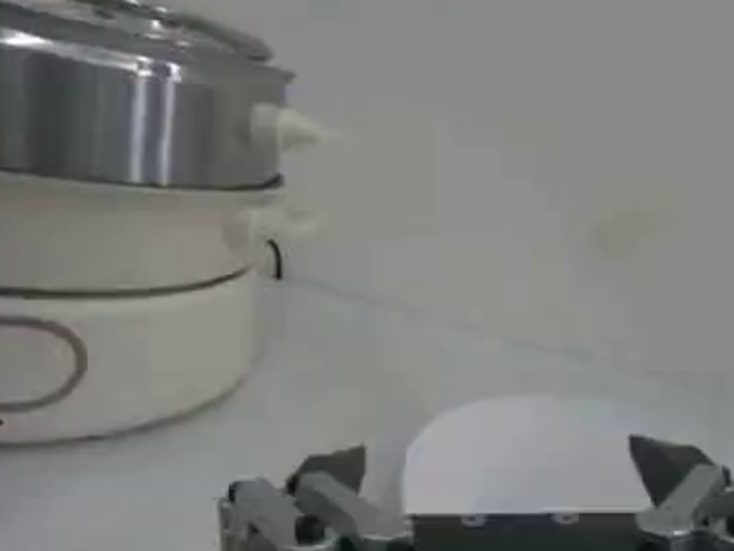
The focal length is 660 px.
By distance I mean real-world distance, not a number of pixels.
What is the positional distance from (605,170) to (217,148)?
412mm

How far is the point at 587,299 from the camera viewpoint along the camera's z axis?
0.679 m

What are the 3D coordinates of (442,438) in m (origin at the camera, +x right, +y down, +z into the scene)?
(0.050, 0.106, 0.424)

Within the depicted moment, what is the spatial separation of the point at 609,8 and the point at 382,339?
39.0 centimetres

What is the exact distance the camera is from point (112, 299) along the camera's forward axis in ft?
1.276

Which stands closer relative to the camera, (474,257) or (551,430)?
(551,430)

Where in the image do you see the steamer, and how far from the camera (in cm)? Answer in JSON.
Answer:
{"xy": [30, 116], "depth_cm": 34.2}

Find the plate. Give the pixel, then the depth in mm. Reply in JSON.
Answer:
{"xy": [508, 446], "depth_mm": 442}

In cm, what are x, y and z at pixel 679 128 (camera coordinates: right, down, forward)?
(30.8, -14.6, 61.6)

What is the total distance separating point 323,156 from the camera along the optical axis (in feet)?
2.443

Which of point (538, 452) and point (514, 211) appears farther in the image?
point (514, 211)

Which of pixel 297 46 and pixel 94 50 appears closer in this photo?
pixel 94 50

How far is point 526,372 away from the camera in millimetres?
625

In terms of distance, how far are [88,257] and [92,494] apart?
123 mm

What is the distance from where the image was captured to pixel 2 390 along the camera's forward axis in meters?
0.376

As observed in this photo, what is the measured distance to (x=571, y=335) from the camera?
27.25 inches

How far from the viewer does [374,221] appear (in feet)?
2.427

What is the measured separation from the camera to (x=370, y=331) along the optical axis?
0.673 m

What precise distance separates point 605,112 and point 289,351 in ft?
1.259
